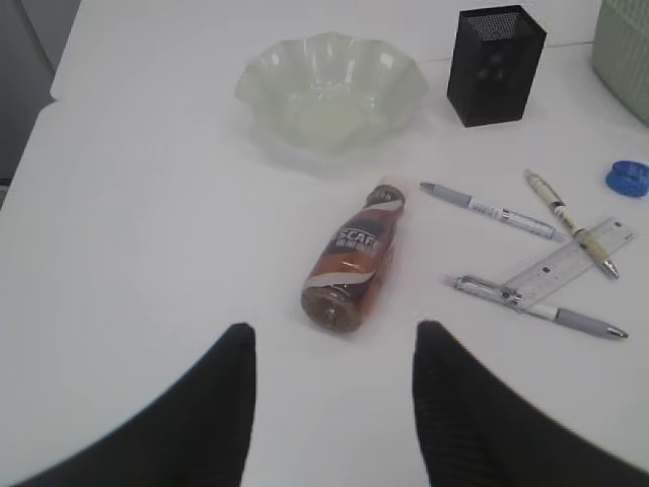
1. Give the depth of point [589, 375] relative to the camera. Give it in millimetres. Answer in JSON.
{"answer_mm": 394}
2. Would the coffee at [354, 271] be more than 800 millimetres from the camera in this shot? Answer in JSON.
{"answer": false}
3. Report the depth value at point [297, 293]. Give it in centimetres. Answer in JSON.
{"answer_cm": 45.2}
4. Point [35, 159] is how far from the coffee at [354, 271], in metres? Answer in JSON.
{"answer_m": 0.425}
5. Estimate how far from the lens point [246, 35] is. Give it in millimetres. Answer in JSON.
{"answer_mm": 780}
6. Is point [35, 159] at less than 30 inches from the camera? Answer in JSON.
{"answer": true}
